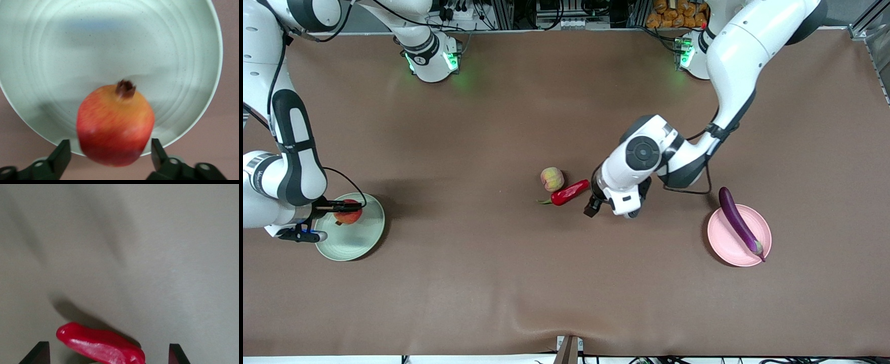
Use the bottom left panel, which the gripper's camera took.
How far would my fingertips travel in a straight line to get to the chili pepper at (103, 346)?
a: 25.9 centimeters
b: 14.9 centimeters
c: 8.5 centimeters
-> c: 8.5 centimeters
